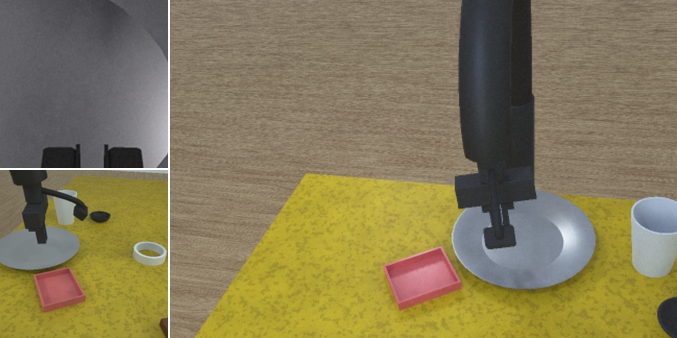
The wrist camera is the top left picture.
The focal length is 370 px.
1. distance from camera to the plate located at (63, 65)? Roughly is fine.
158 mm
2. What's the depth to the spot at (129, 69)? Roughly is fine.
155 mm
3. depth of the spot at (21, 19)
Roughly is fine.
146 mm
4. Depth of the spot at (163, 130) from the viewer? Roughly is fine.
175 mm
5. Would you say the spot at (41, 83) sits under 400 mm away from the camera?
Yes
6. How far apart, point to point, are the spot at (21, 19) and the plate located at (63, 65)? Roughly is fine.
26 mm
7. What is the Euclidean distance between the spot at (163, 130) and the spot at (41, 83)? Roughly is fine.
61 mm
